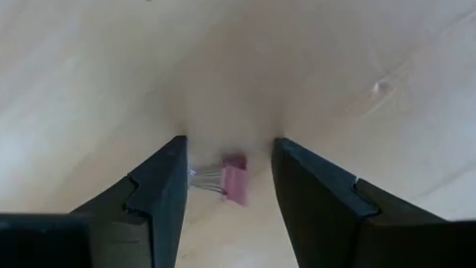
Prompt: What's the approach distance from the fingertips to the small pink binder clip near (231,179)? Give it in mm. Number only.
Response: 6

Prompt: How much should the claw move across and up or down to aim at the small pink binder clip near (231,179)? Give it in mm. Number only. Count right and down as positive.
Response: (+5, +16)

